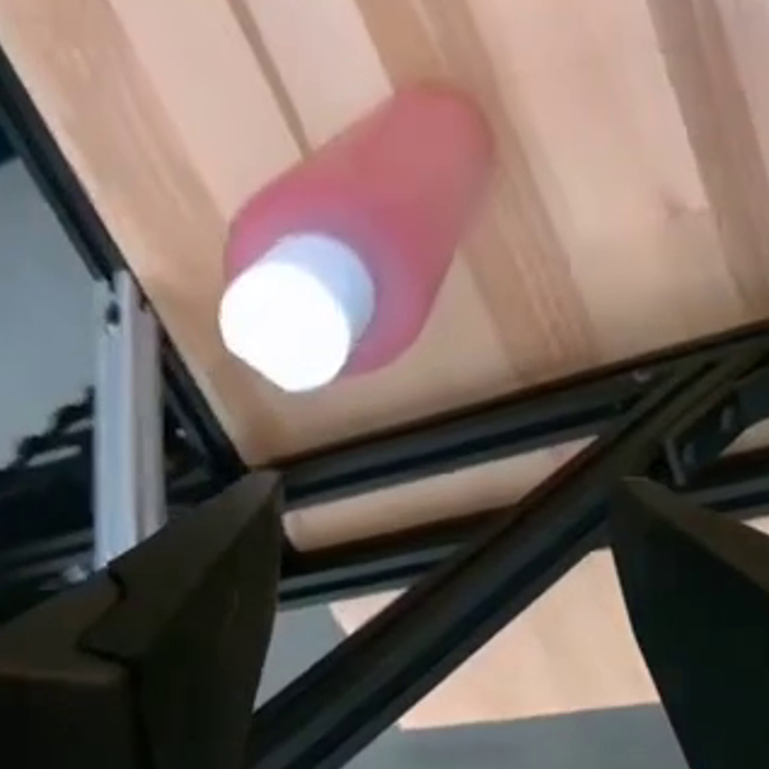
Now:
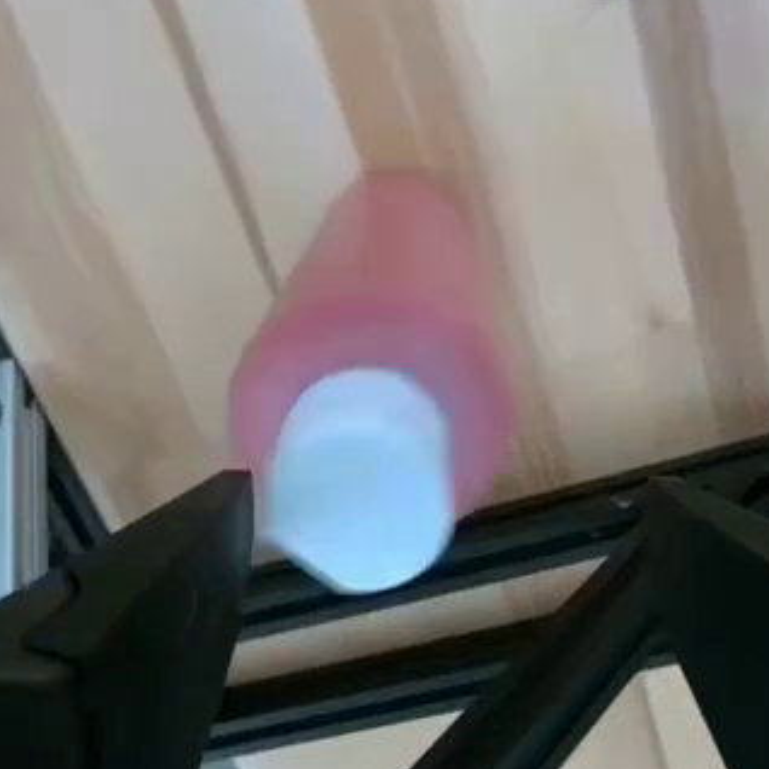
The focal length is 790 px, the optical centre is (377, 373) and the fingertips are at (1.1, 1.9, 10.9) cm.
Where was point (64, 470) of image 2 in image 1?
[174, 361]
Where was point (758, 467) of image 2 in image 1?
out of view
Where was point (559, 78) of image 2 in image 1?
out of view
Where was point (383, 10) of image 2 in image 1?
out of view
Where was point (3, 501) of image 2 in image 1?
[125, 387]
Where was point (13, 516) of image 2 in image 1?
[130, 394]
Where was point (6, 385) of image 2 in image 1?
[123, 292]
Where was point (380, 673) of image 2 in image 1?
[416, 540]
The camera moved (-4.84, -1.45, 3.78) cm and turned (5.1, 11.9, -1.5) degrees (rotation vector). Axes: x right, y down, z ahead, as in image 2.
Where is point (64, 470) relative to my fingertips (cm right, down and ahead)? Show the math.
Same point in image 1: (174, 361)
Lens distortion: small
With the camera's turn undone = (174, 361) rotated by (-5.1, -11.9, 1.5) degrees = (-15, 426)
Disparity in x = -15 − 64 = -79 px
Pixels from centre = -15 − 377 = -392 px
Depth = (focal length × move right − pixels from centre × move ahead) / disparity = (790 × (-4.84) − (-392) × 3.78) / (-79) = (-3823.6 − (-1481.76)) / (-79) = -2341.84 / (-79) = 29.6 cm
Right of the camera = (x − centre x) × depth / focal length = (64 − 377) × 29.6 / 790 = -11.7 cm
Down from the camera = (y − centre y) × depth / focal length = (470 − 373) × 29.6 / 790 = 3.6 cm
From the fingertips = (right, down, depth) − fingertips = (-11.7, 3.6, 29.6) − (1.1, 1.9, 10.9) = (-12.8, 1.7, 18.7) cm
Between the fingers? no
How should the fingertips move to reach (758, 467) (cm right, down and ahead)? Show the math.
Same point in image 1: out of view, so can't triangulate
Estimated depth ≈ 26.7 cm
Right of the camera = (x − centre x) × depth / focal length = (758 − 377) × 26.7 / 790 = 12.9 cm
Down from the camera = (y − centre y) × depth / focal length = (467 − 373) × 26.7 / 790 = 3.2 cm
From the fingertips = (right, down, depth) − fingertips = (12.9, 3.2, 26.7) − (1.1, 1.9, 10.9) = (11.8, 1.3, 15.8) cm
Between the fingers? no
